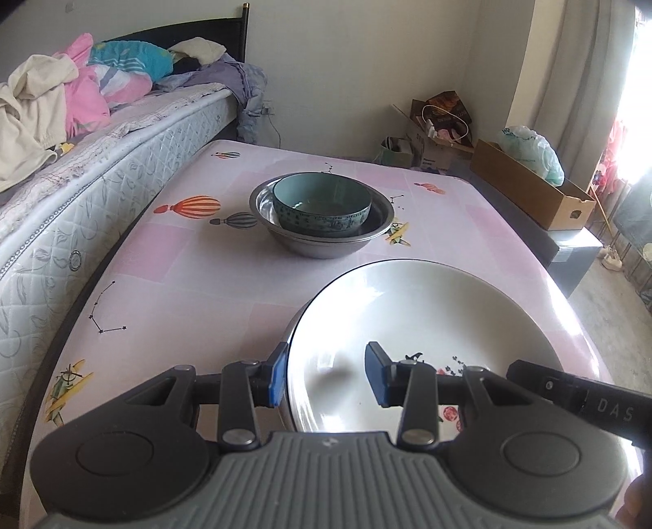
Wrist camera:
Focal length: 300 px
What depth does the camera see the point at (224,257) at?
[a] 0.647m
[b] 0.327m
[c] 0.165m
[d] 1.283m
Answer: [b]
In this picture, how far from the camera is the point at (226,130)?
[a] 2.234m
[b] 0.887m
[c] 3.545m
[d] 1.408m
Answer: [d]
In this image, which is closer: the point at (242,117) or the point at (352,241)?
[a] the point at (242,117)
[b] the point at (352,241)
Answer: [b]
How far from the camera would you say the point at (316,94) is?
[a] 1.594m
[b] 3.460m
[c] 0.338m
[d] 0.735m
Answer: [a]
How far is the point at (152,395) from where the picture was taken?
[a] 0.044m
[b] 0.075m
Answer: [b]
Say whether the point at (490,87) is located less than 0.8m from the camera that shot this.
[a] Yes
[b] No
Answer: [b]
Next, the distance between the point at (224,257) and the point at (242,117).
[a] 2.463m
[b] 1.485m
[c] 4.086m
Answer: [b]
